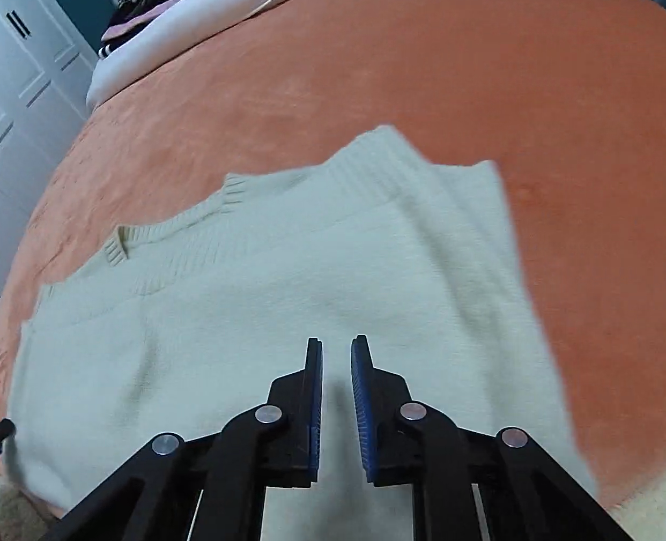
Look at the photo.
Of the two, the surface at (x=80, y=296) and the sweater at (x=242, y=303), which is closest to the camera?
The surface at (x=80, y=296) and the sweater at (x=242, y=303) differ in depth, and the closer of them is the sweater at (x=242, y=303).
What is the distance between the camera and the surface at (x=326, y=505)? Roughly is fine.
Measured from the camera, the surface at (x=326, y=505) is 12 cm away.
Need the farther of the surface at (x=431, y=430) and the orange blanket at (x=569, y=121) from the camera.
Checking the surface at (x=431, y=430) against the orange blanket at (x=569, y=121), the farther from the camera turns out to be the orange blanket at (x=569, y=121).
depth check: the surface at (x=368, y=423) beyond the surface at (x=200, y=321)?
nope
Please report the distance between the lens and the surface at (x=580, y=207). Roughly is fine.
Seen from the camera, the surface at (x=580, y=207) lies at a depth of 17 cm.
Is the surface at (x=444, y=201) out past 26 cm from the camera?
nope
Calculate the distance from the orange blanket at (x=569, y=121) to the surface at (x=326, y=505). Roughly is fine.
The surface at (x=326, y=505) lies at a distance from the orange blanket at (x=569, y=121) of about 31 cm.
